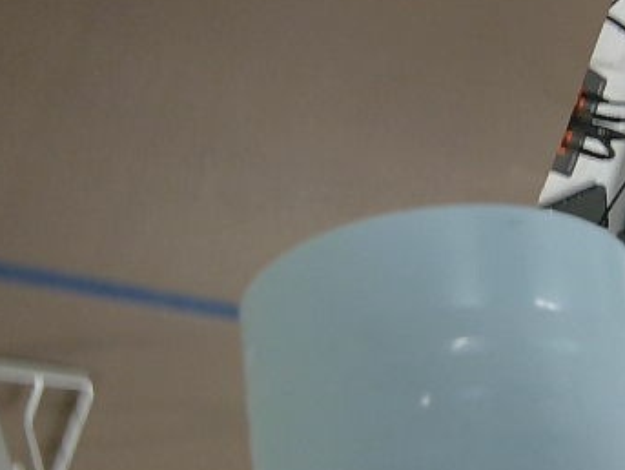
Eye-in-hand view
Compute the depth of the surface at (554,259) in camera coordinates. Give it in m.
That's 0.115 m.
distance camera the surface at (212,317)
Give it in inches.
Its depth is about 20.0 in.
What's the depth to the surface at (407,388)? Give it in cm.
10.8 cm from the camera.
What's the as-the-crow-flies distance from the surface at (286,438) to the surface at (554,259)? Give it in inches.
1.7 in
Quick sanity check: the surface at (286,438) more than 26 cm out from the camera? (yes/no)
no
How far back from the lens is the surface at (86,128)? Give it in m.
Its depth is about 0.435 m.
